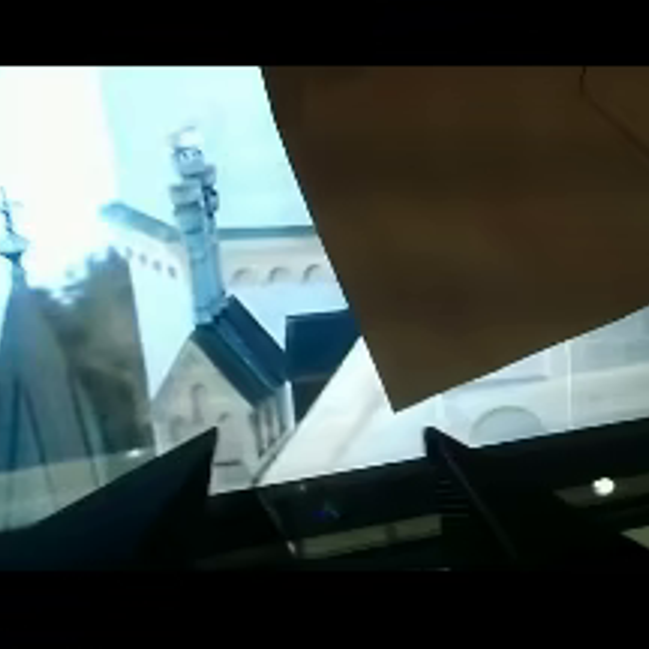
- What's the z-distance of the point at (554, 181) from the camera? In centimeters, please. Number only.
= 33.6
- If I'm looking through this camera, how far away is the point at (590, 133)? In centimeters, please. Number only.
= 33.4
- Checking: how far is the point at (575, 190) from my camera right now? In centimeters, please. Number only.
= 33.8
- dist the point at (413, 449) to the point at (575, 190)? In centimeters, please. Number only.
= 14.5
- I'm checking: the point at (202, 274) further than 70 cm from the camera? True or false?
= False
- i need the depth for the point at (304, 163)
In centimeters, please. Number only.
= 32.1
